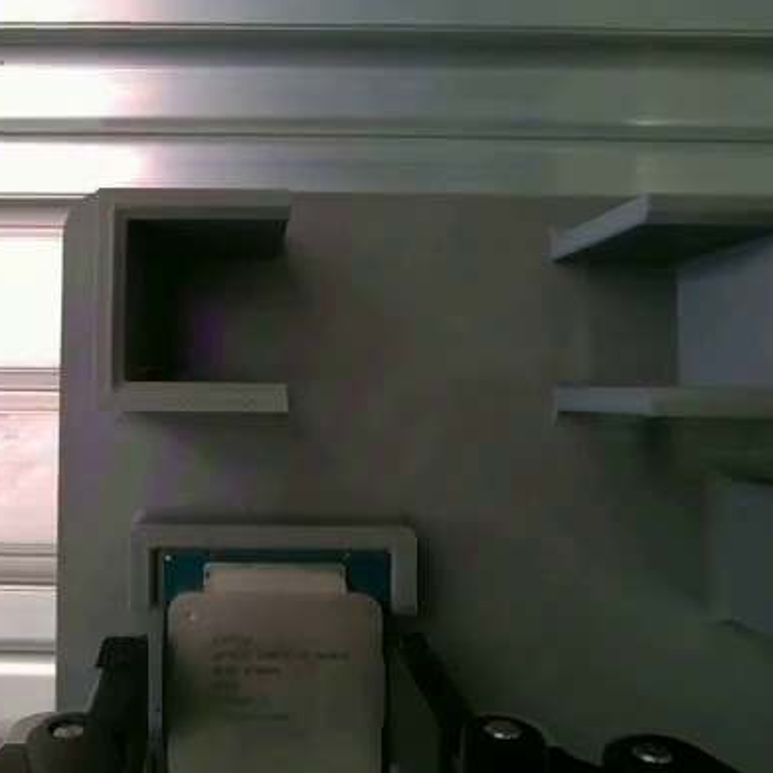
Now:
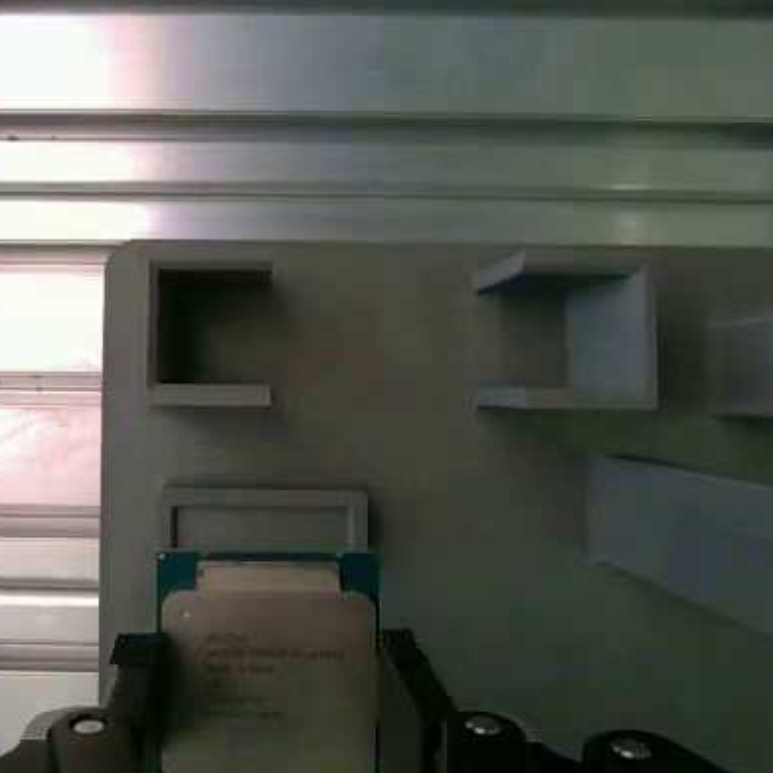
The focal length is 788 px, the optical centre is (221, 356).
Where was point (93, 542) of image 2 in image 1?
[50, 591]
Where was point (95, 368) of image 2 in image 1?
[53, 361]
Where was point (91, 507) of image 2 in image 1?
[47, 544]
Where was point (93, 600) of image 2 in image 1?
[47, 665]
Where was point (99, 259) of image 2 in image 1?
[57, 219]
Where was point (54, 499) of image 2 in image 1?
out of view
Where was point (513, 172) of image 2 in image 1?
[600, 105]
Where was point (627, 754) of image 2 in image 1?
on the gripper
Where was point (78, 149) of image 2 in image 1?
[30, 75]
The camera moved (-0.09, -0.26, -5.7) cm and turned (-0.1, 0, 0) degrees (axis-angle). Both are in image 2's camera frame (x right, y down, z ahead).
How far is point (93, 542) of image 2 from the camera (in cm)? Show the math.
Same point in image 1: (50, 591)
Lens distortion: small
Without the rotation = (50, 591) rotated by (0.1, 0, 0) degrees = (50, 590)
Shift in y = 590 - 542 = 48 px
Pixels from centre = 590 - 356 = 234 px
Depth = (focal length × move down - pixels from centre × move ahead) / shift = (788 × (-0.26) - 234 × (-5.7)) / 48 = (-204.88 - (-1333.8)) / 48 = 1128.92 / 48 = 23.5 cm
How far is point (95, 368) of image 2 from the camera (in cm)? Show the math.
Same point in image 1: (53, 361)
Lens distortion: small
Without the rotation = (53, 361) rotated by (0.1, 0, 0) degrees = (53, 360)
Shift in x = 53 - 95 = -42 px
Pixels from centre = 53 - 221 = -168 px
Depth = (focal length × move right - pixels from centre × move ahead) / shift = (788 × (-0.09) - (-168) × (-5.7)) / (-42) = (-70.92 - 957.6) / (-42) = -1028.52 / (-42) = 24.5 cm
